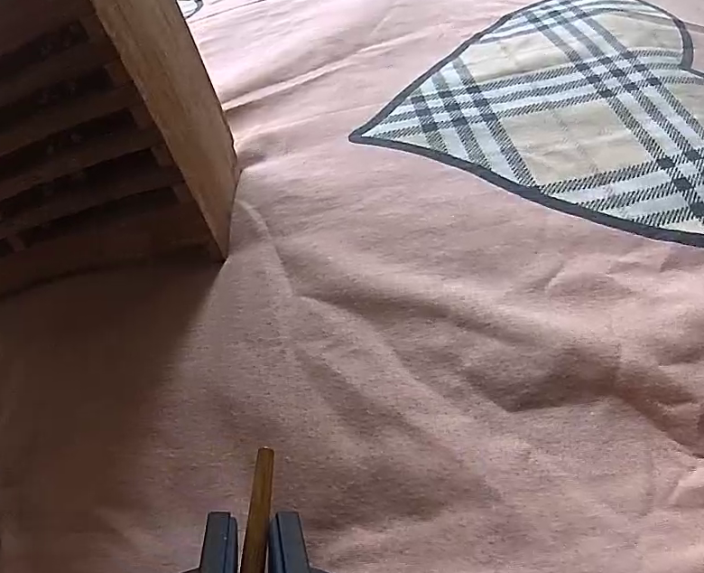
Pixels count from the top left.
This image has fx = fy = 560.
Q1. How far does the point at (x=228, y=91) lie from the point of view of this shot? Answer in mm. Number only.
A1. 273

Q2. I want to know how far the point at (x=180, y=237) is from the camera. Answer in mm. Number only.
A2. 184

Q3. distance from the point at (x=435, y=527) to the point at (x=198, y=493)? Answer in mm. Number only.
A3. 60

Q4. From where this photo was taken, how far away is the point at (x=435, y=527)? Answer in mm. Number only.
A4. 111

